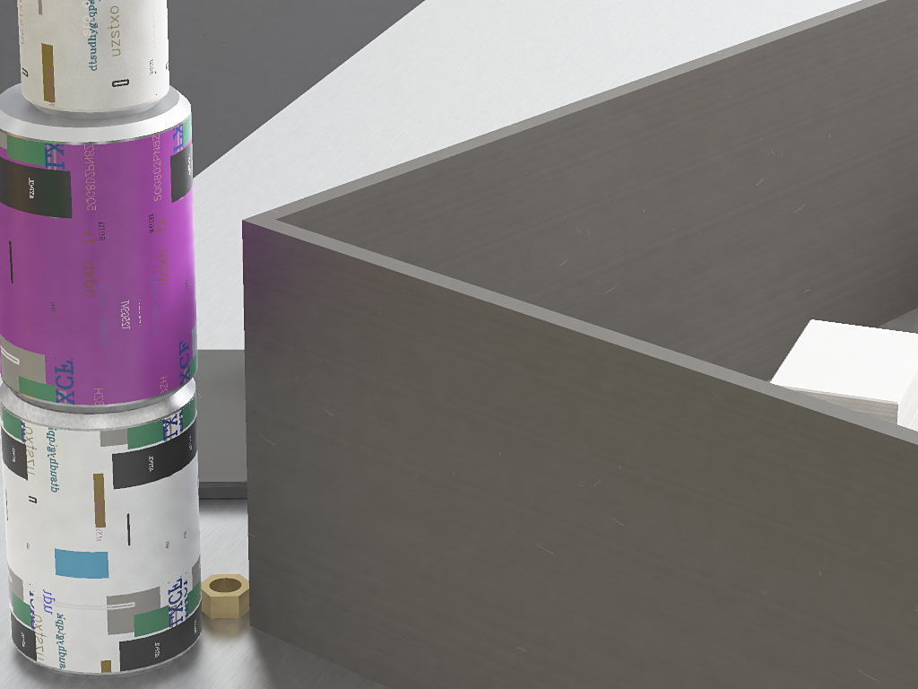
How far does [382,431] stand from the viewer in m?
1.120

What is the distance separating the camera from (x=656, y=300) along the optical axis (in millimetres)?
1342

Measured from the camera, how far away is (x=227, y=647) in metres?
1.187

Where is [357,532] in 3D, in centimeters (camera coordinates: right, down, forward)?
(-3.8, 7.0, 114.5)

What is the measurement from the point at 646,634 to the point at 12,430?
25.3 cm

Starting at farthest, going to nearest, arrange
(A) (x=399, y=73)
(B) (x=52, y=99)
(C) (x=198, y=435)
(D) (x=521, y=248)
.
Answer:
(A) (x=399, y=73), (C) (x=198, y=435), (D) (x=521, y=248), (B) (x=52, y=99)

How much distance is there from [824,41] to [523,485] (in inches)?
15.34

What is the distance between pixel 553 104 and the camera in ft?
5.972

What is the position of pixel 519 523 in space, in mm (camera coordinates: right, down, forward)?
(22, 64, 1085)

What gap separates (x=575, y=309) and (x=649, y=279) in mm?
51

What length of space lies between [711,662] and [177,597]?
0.228 metres

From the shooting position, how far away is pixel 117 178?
1.085 m

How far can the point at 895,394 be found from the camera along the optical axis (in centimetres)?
124.0

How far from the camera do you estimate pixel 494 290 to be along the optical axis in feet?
4.107

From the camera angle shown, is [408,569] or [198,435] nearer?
[408,569]

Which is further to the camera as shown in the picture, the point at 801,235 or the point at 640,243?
the point at 801,235

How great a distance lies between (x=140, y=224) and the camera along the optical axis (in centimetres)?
109.6
